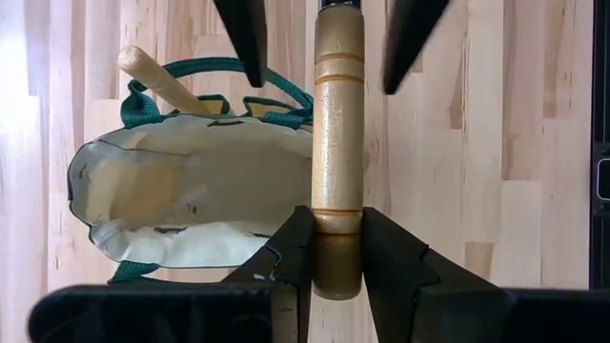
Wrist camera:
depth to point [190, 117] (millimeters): 218
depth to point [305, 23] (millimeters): 356
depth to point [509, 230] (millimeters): 345
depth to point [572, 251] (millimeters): 341
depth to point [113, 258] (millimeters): 220
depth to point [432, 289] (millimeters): 57
